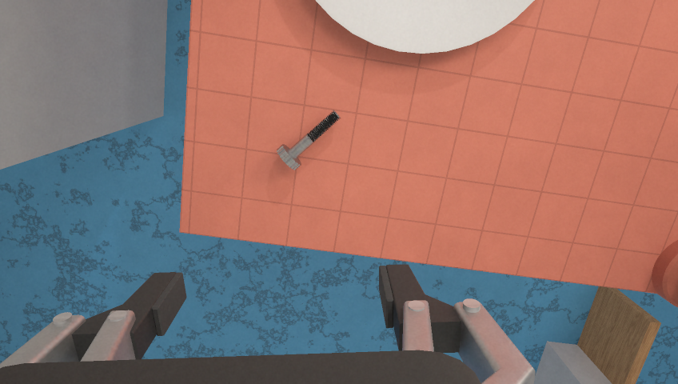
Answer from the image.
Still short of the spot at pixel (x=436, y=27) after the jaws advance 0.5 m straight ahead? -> No.
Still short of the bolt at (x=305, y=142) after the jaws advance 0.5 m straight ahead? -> No.
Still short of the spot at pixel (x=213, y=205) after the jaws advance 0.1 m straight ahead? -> Yes.
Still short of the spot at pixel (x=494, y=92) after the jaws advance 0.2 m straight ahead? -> Yes.
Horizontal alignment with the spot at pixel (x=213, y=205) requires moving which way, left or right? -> left
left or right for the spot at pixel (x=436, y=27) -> right
